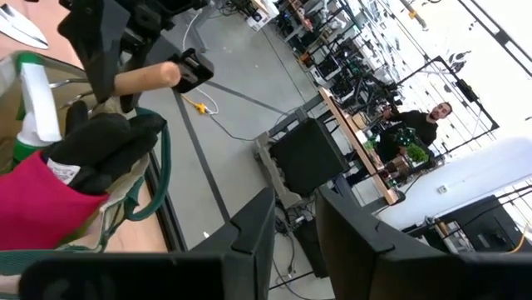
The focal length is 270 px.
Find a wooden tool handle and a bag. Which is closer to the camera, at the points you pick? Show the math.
Wooden tool handle: at (158, 76), depth ≈ 18.1 cm
Bag: at (115, 212), depth ≈ 22.6 cm
Comparison: 18.1 < 22.6
Closer: wooden tool handle
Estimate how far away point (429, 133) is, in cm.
282.7
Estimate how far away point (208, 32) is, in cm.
338.1
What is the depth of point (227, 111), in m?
2.680
